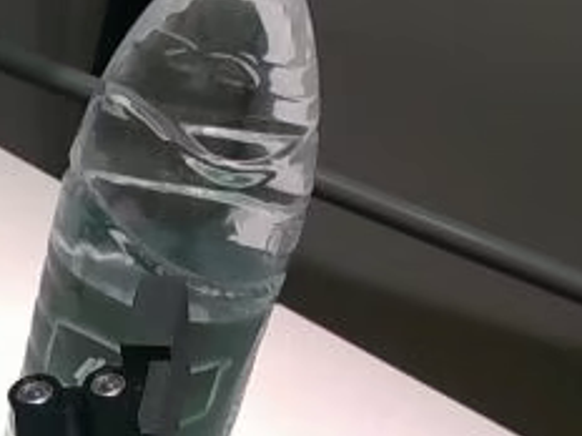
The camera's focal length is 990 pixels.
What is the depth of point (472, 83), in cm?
86.3
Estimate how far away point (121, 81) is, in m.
0.223
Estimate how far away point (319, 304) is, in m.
0.965
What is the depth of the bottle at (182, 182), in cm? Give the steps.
Real size ≈ 5.6 cm
Edge pixels: (72, 145), (300, 222)
Apparent size = √((300 - 72)² + (222 - 145)²) = 241 px
Distance from the camera = focal length × real size / apparent size = 990 × 5.6 / 241 = 23.0 cm
